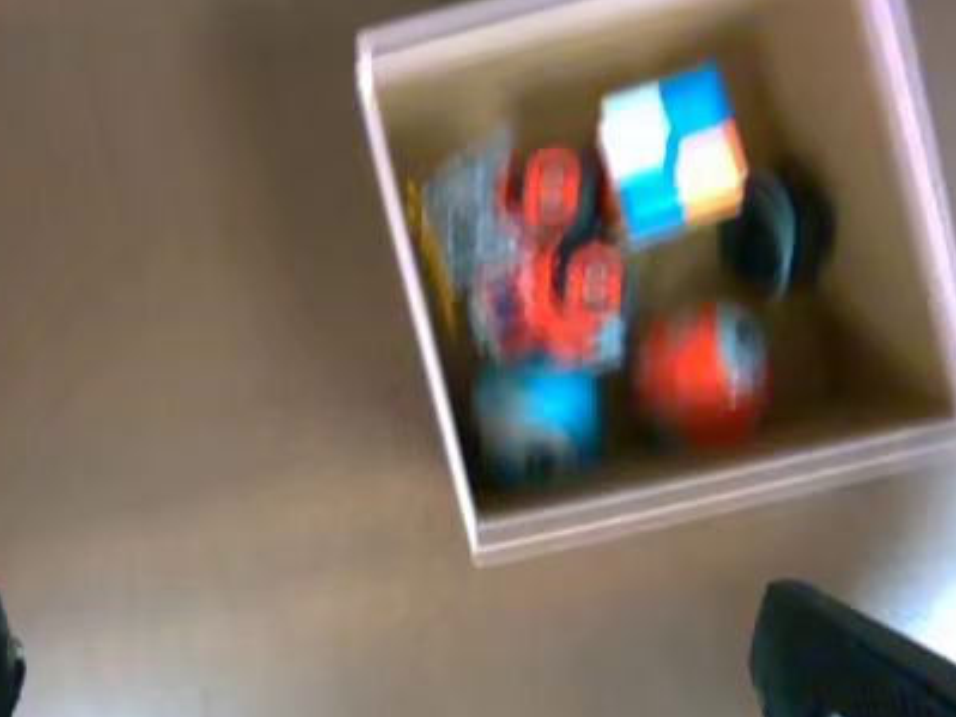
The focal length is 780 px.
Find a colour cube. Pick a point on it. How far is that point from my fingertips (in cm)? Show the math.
Where the fingertips would meet: at (384, 628), depth ~ 9.5 cm
Colour cube: at (669, 145), depth ~ 32.7 cm
Forward = object depth - fingertip depth = 32.7 - 9.5 = 23.2 cm
Right of the fingertips ~ 11.8 cm
Down from the fingertips ~ -12.1 cm
Total distance = sqrt(forward**2 + right**2 + down**2) = sqrt(23.2**2 + 11.8**2 + (-12.1)**2) = 28.7 cm
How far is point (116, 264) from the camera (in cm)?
39.9
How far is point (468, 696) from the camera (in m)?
0.392
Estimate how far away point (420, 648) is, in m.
0.393
